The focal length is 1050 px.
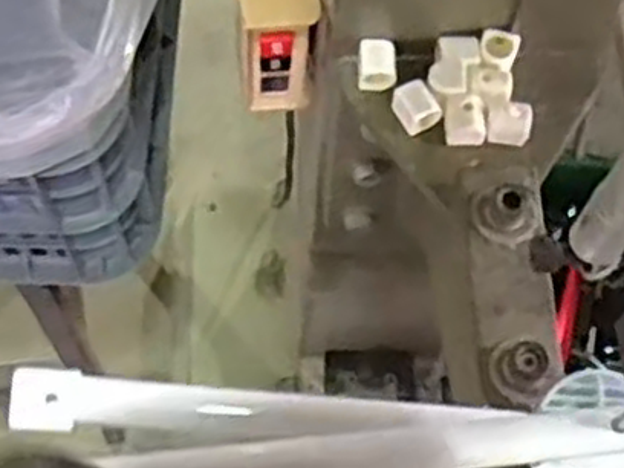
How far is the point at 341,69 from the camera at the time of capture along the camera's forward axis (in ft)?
1.954

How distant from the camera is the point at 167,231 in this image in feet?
5.094

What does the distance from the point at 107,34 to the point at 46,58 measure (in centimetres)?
5.3

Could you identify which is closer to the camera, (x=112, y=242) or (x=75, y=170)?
(x=75, y=170)

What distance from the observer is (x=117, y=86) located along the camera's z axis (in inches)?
22.69

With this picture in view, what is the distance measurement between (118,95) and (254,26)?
10.0 cm

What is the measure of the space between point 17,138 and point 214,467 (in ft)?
0.870

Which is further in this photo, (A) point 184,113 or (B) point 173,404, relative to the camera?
(A) point 184,113

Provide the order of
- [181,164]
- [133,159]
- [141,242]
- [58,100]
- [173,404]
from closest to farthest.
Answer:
[173,404] < [58,100] < [133,159] < [141,242] < [181,164]

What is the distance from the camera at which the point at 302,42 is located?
66.0 cm

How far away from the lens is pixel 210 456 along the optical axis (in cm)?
34.6

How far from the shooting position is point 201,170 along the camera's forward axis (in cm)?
159.6

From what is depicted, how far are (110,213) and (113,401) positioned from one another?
34.1 centimetres

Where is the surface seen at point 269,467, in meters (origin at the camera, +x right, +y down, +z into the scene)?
(-0.014, 0.078, 0.352)

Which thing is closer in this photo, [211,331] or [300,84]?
[300,84]

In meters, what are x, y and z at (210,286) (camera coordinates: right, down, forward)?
(-0.135, 0.070, 1.384)

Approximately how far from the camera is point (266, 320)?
4.439ft

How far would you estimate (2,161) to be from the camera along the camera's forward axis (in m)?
0.572

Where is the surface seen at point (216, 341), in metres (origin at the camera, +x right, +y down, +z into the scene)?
(-0.122, 0.137, 1.334)

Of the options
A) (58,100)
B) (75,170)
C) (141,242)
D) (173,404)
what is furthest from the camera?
(141,242)

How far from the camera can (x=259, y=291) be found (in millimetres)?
1383

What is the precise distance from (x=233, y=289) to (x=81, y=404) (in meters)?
1.015

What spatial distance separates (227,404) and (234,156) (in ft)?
4.182
